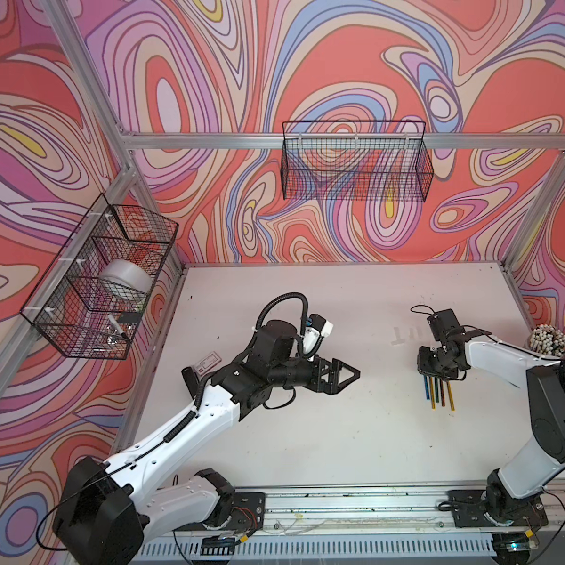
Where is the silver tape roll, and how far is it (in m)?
(131, 281), 0.739 m
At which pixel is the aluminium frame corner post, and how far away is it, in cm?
(178, 261), 122.3 cm
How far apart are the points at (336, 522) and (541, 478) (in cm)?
41.9
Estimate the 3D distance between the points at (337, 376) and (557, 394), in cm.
35.0
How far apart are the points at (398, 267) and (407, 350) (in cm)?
34.3
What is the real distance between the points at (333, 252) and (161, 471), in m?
0.91
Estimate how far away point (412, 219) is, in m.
1.14
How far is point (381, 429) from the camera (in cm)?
87.3
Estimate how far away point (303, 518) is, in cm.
74.7
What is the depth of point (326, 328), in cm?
70.1
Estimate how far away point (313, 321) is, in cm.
69.1
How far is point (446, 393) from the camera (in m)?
0.92
